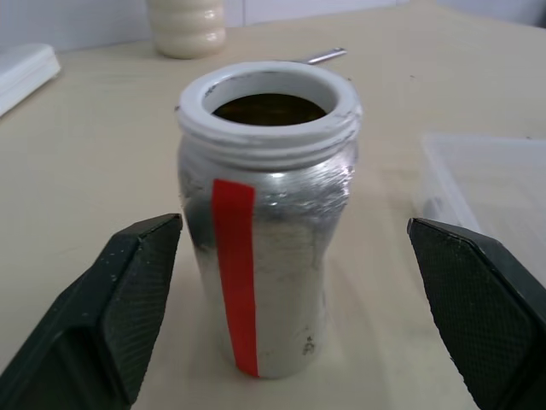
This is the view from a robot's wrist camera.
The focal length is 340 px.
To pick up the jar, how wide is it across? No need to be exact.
The jar: about 0.04 m.
